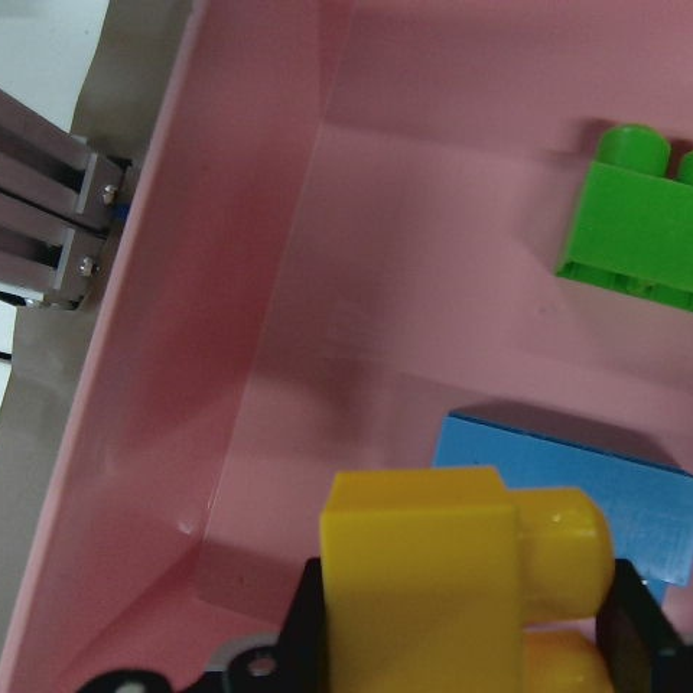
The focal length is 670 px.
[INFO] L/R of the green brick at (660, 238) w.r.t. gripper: right
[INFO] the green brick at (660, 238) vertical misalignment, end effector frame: up by 87 mm
